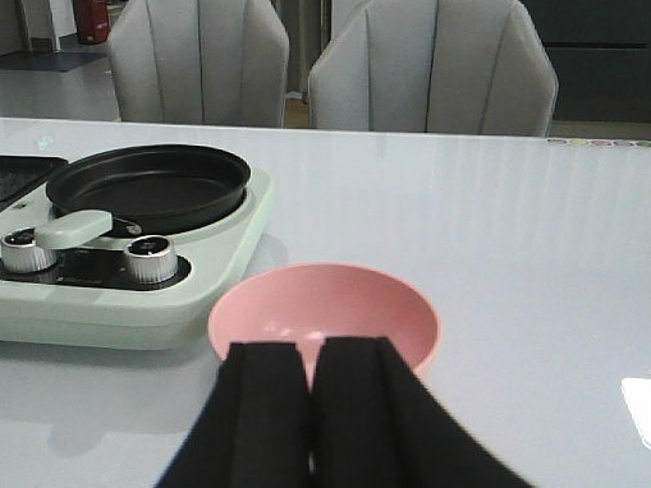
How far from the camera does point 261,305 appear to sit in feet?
1.311

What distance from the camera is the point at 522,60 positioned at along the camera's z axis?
47.21 inches

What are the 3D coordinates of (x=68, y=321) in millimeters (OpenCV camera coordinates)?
(-159, 48, 386)

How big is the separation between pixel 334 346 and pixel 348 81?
4.028 ft

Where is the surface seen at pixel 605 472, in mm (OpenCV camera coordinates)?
(146, 119, 344)

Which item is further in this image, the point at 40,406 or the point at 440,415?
the point at 40,406

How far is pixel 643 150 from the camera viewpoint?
2.723 feet

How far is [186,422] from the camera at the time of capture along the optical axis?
0.372 metres

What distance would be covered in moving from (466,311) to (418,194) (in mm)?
231

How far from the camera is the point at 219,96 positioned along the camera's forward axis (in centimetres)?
179.5

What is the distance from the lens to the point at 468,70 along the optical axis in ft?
4.202

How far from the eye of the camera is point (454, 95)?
4.272 ft

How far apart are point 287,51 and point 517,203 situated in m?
1.158

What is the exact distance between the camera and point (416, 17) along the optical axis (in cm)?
130.7

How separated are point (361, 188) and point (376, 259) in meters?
0.170

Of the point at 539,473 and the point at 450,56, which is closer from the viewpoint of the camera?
the point at 539,473

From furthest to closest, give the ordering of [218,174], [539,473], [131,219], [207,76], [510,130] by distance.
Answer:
1. [207,76]
2. [510,130]
3. [218,174]
4. [131,219]
5. [539,473]

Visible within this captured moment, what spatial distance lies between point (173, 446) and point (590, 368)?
26.6 centimetres

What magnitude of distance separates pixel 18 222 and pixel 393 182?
0.403 metres

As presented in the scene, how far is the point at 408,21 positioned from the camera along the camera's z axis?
4.283 feet

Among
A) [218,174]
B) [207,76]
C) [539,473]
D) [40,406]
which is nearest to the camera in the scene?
[539,473]

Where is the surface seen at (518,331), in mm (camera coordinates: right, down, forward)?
(136, 62, 459)

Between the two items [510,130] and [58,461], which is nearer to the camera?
[58,461]
